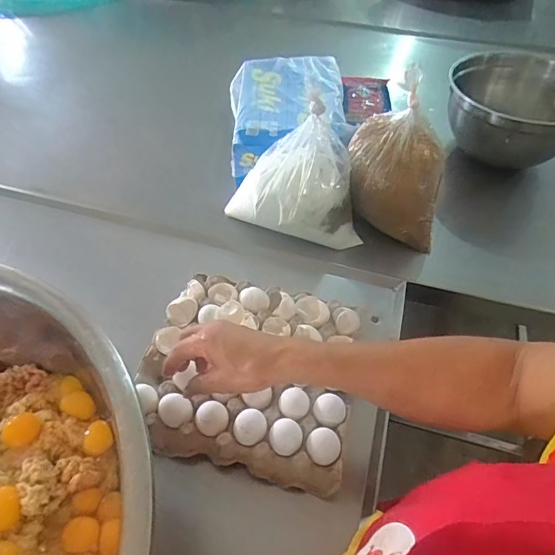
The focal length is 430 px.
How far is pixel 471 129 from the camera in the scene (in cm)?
92.3

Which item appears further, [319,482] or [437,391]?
[319,482]

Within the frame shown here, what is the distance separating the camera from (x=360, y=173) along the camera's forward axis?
2.525 ft

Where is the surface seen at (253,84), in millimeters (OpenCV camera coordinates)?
(-52, -429, 948)

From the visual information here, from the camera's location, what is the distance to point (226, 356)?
0.424 metres

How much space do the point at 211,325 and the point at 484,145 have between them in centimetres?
79.7

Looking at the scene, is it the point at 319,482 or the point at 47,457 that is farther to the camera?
the point at 319,482

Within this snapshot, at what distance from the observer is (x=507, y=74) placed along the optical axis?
42.34 inches

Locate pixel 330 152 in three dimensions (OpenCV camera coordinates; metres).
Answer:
(0.093, -0.217, 0.746)

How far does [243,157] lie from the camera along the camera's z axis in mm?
857

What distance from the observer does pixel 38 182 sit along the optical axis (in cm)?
94.7

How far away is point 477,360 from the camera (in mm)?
395

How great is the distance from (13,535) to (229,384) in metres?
0.245

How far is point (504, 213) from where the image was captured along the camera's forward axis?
3.434ft

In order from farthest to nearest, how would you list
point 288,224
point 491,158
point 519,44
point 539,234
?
point 519,44, point 539,234, point 491,158, point 288,224

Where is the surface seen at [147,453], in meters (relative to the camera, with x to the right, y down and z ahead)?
(-0.115, 0.155, 0.377)

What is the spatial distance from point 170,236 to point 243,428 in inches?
16.47

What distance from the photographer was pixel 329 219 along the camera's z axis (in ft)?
2.541

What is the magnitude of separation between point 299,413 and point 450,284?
0.410 metres

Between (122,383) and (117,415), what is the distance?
0.030 metres

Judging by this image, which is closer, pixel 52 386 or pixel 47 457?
pixel 47 457

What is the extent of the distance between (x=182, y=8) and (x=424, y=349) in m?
1.514

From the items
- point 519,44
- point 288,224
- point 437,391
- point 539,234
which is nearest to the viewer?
point 437,391
